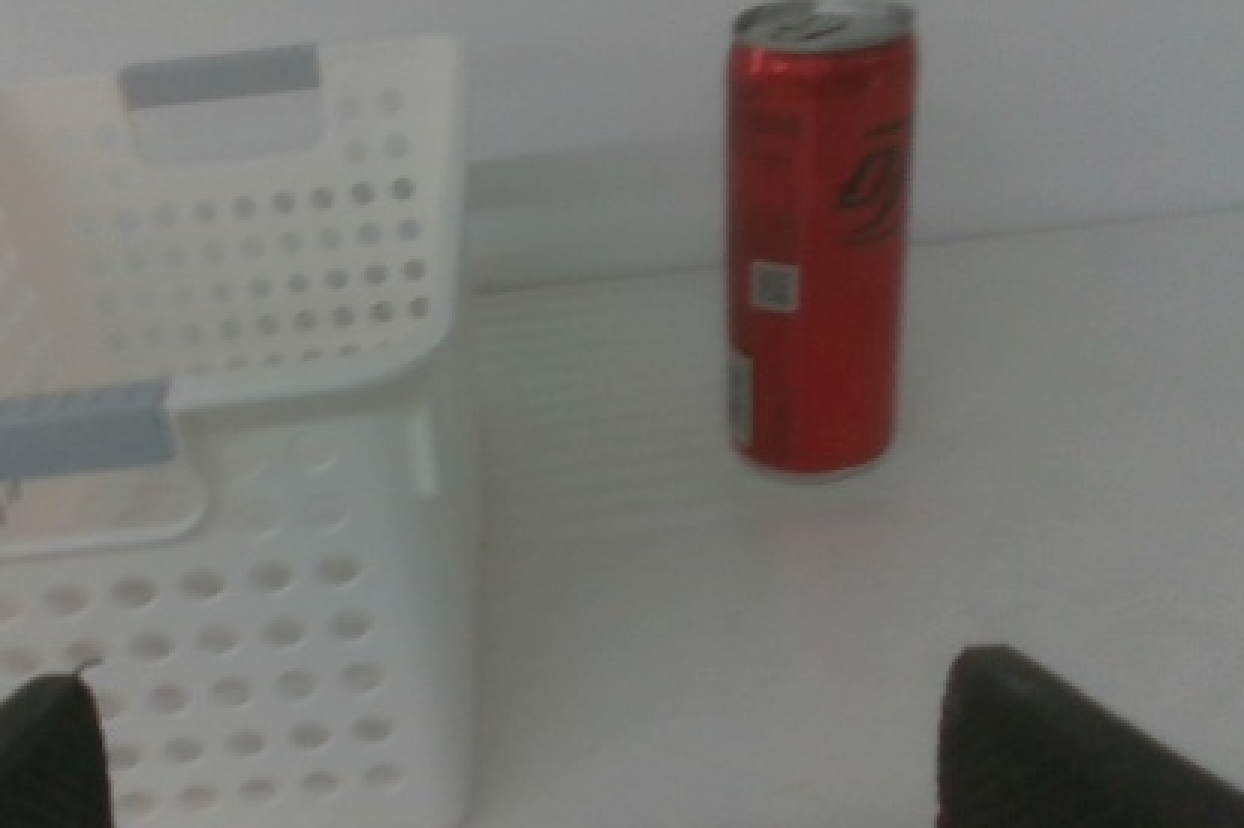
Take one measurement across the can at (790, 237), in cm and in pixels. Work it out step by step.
Physical size ≈ 5.3 cm
Edge pixels: (727, 237), (905, 237)
Size in pixels = 905 − 727 = 178 px
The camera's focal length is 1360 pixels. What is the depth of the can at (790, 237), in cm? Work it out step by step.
Distance = focal length × physical size / size in pixels = 1360 × 5.3 / 178 = 40.5 cm
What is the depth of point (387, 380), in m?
0.249
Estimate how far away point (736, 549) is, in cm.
44.2
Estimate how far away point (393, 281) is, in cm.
52.0
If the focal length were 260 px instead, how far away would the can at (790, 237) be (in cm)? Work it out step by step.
Distance = focal length × physical size / size in pixels = 260 × 5.3 / 178 = 7.7 cm
